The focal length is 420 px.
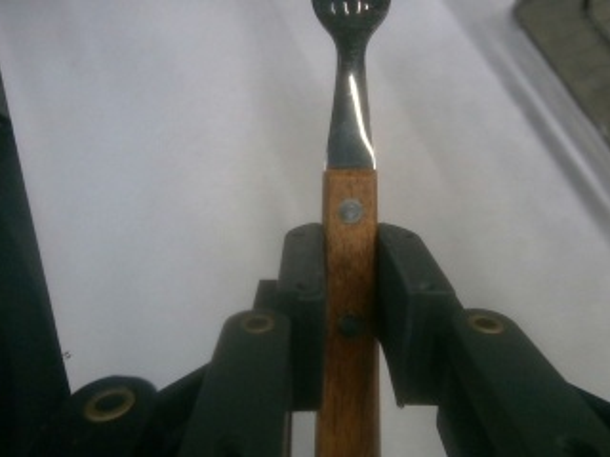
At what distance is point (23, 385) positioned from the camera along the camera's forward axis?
165 mm

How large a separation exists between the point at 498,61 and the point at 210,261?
0.529 feet

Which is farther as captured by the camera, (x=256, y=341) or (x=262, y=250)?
(x=262, y=250)

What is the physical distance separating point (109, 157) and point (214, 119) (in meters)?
0.05

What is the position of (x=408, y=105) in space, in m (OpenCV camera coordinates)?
(0.048, -0.056, 0.189)

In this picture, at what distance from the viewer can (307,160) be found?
0.18 m

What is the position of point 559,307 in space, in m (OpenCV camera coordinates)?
(0.099, 0.031, 0.159)

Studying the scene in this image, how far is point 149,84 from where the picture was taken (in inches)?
7.85

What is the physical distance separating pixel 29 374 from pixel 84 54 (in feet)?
0.49

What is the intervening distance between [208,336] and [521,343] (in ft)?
0.41

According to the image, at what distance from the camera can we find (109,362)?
0.532 ft

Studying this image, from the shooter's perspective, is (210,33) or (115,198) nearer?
(115,198)

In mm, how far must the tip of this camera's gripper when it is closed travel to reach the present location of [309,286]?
44

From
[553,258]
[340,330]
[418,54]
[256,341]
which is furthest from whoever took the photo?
[418,54]

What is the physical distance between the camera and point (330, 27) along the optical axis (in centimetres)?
10.0

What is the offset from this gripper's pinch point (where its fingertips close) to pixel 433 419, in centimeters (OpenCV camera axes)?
(3.6, 6.3, 3.7)

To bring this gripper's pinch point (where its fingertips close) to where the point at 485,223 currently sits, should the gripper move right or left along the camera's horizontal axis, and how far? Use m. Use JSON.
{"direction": "right", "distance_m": 0.064}

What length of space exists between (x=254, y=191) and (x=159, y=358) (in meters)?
0.08

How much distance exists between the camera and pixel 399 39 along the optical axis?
0.656 feet

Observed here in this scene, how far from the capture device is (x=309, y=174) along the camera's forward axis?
0.18 meters

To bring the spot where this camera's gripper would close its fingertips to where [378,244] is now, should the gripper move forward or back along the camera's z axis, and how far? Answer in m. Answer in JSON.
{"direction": "back", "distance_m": 0.028}

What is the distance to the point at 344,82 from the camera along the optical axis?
0.09 metres

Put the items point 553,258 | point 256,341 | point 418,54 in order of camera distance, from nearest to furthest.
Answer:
point 256,341
point 553,258
point 418,54

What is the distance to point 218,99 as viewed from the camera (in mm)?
195

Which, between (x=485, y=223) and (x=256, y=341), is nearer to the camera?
(x=256, y=341)

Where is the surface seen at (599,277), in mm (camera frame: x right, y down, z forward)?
(117, 19, 161)

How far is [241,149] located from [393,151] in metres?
0.07
